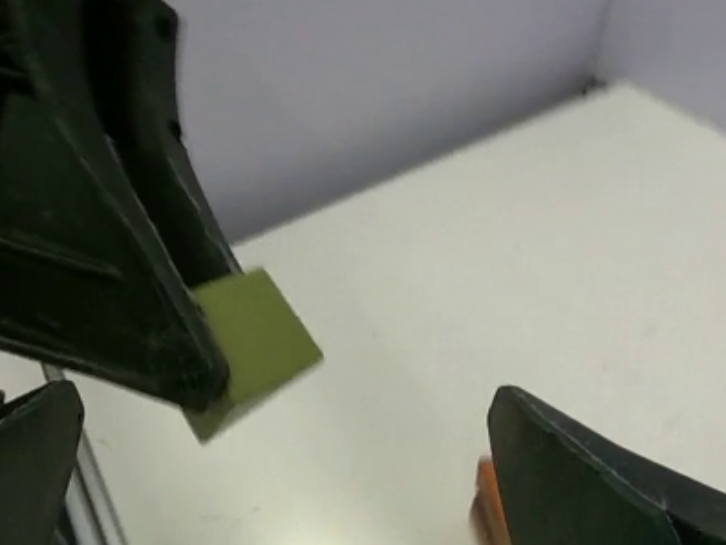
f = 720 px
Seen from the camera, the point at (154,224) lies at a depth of 187 mm.
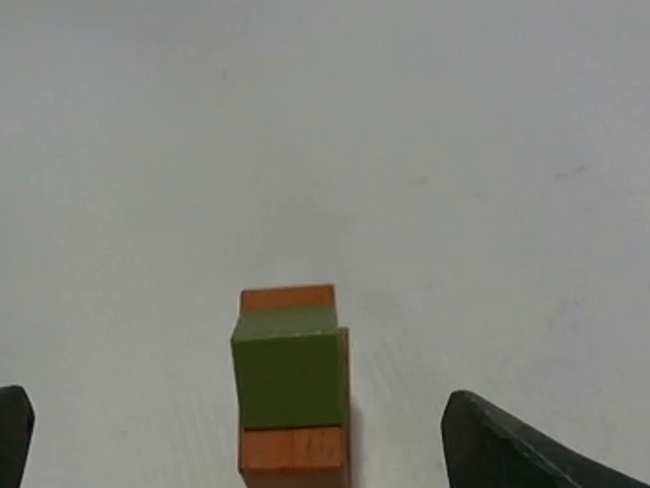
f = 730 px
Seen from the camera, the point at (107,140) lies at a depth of 371 mm.
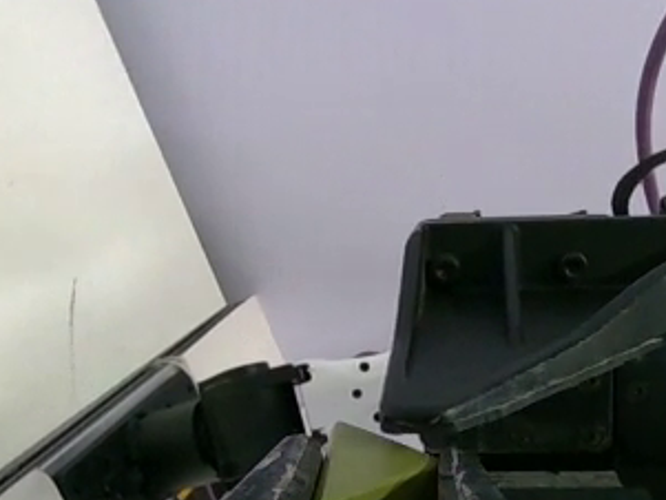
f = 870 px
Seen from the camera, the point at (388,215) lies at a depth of 860 mm.
